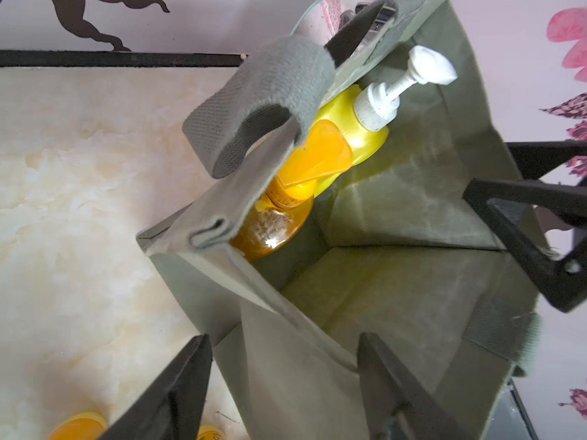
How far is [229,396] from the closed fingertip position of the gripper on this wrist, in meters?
0.292

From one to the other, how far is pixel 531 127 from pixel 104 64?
29.15 inches

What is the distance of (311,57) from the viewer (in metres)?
0.086

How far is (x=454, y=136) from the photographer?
211 mm

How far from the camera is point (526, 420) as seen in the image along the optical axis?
24.75 inches

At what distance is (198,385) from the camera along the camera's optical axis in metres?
0.068

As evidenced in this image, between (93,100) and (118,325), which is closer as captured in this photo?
(118,325)

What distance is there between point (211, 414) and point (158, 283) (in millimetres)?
167

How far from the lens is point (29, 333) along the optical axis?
242 mm

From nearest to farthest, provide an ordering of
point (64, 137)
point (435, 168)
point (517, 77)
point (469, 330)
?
point (469, 330) < point (435, 168) < point (64, 137) < point (517, 77)

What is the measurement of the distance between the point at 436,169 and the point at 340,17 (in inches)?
9.57

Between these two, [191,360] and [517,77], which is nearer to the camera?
[191,360]

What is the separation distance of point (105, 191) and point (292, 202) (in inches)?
10.58

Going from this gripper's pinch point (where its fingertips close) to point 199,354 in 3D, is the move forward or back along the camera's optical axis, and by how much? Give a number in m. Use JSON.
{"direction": "back", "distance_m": 0.018}

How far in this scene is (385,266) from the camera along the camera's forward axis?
11.36 inches

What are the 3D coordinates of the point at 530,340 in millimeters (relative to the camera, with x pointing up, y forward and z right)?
(-75, 174, 157)

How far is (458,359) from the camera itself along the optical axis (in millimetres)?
184

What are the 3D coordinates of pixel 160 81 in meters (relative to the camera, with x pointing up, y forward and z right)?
(0.201, 0.365, -0.208)

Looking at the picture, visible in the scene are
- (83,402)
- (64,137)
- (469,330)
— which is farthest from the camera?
(64,137)

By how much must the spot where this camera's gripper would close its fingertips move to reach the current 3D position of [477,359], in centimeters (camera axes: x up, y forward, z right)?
(-4.3, 8.2, 13.1)

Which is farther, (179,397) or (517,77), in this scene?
(517,77)

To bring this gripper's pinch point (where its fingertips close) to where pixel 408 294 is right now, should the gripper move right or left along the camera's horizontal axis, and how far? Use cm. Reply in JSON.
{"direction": "right", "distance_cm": 11.2}

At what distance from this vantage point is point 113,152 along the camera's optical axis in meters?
0.314

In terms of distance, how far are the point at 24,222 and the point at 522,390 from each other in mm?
1003

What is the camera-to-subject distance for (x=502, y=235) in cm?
17.3

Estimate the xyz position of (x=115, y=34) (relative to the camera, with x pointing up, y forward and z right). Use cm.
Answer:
(26.1, 34.6, -26.8)

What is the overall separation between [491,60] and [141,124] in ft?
2.122
